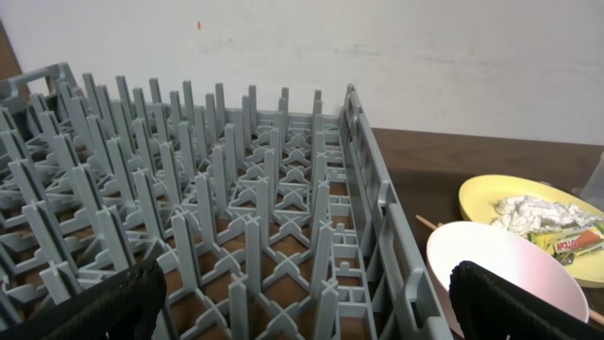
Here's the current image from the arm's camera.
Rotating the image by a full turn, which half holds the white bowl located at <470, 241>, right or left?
right
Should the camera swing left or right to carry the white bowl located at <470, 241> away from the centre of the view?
left
